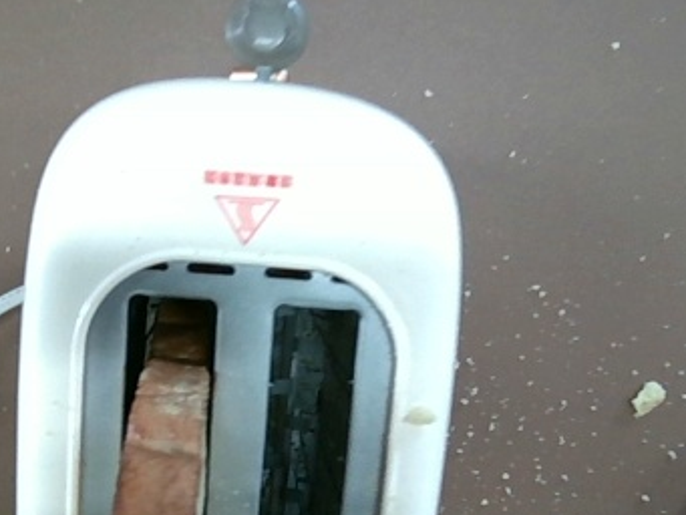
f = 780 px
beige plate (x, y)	Not visible
camera range to the toaster at x=240, y=238	21 cm
